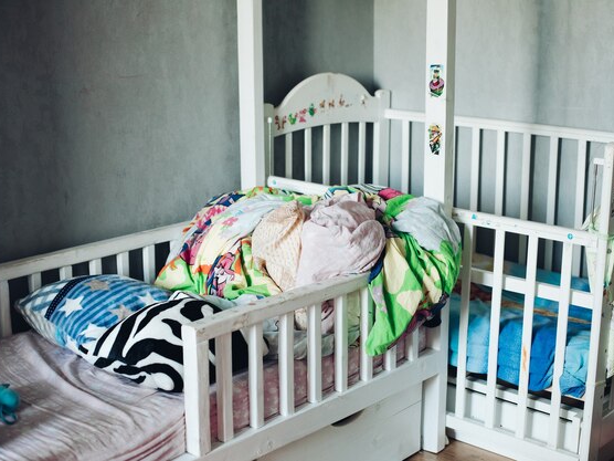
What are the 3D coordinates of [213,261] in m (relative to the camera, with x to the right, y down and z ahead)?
(-0.25, 0.08, 2.47)

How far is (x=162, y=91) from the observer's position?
2.71 m

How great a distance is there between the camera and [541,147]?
311cm

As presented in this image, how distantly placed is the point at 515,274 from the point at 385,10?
109 cm

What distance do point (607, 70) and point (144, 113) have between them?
1453 mm

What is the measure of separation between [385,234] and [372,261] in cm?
12

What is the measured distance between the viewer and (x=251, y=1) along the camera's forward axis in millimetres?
2753

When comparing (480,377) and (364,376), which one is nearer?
(364,376)

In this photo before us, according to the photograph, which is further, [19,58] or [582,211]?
[582,211]

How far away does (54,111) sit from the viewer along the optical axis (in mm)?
2430

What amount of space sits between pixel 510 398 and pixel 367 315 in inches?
21.5

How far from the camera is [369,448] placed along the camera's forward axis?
8.08ft

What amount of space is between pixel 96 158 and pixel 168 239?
12.6 inches

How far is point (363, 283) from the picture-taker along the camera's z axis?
7.41 ft

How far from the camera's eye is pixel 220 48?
2.85 m

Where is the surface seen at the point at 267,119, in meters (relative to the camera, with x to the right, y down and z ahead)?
(-0.12, -0.35, 2.92)

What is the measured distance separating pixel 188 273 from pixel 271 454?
1.96 feet

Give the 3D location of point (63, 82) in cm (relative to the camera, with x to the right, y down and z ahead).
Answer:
(-64, -39, 244)

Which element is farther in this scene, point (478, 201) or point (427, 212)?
point (478, 201)

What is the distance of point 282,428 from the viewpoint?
211 centimetres

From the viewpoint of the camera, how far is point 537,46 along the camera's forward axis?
3.07 meters
